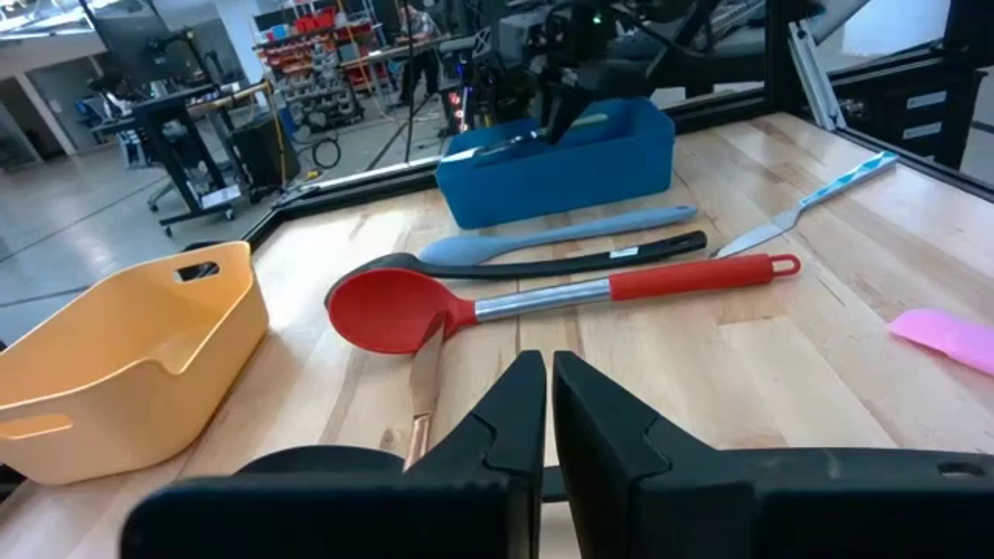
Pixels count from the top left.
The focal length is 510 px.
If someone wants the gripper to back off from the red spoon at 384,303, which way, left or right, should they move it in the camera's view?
right
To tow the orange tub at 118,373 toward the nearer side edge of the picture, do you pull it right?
no
